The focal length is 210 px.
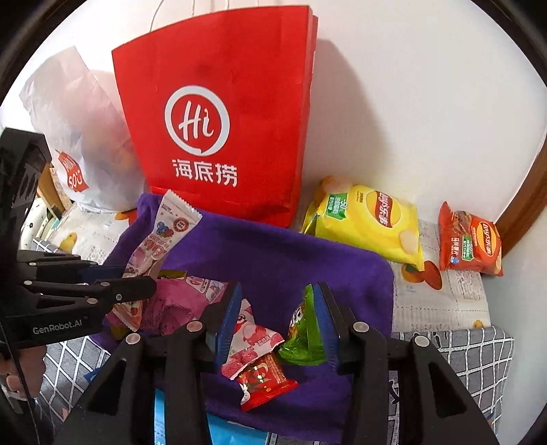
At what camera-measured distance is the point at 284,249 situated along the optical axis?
0.252 m

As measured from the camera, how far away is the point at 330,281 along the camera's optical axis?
0.235m

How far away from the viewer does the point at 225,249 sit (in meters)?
0.259

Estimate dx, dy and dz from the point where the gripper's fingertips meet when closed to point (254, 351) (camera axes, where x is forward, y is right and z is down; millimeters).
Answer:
(29, -21, 64)

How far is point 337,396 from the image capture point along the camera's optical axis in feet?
0.493

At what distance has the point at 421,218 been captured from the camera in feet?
1.097

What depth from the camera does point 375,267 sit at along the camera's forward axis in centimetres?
22.6

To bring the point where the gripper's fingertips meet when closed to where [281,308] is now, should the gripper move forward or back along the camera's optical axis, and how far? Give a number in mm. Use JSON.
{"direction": "forward", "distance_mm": 87}

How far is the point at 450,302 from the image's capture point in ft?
0.733

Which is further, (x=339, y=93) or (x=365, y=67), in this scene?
(x=339, y=93)

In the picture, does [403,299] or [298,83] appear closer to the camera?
[298,83]

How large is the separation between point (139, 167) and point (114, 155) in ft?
0.167

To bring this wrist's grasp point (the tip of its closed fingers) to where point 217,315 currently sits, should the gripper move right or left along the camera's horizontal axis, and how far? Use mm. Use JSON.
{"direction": "left", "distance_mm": 28}

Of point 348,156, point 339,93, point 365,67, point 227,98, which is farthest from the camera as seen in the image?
point 348,156

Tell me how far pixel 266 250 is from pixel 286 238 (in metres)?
0.029

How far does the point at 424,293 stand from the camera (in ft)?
0.776

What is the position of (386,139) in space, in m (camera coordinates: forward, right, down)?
(0.253, 0.157, -0.135)

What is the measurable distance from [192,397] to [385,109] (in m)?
0.323

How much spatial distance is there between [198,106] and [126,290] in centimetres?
17.7

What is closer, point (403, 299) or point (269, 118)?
point (269, 118)

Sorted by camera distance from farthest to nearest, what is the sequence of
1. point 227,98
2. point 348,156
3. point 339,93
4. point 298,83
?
point 348,156 > point 339,93 > point 227,98 > point 298,83

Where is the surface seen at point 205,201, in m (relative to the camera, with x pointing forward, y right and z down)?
(0.269, -0.096, -0.042)

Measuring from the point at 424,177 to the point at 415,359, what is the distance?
32.3cm

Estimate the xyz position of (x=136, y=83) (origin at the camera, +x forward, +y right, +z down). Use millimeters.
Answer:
(150, -157, -166)

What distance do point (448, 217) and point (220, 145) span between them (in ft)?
1.215

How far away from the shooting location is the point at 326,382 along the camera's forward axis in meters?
0.161

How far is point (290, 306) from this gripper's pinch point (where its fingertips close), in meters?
0.099
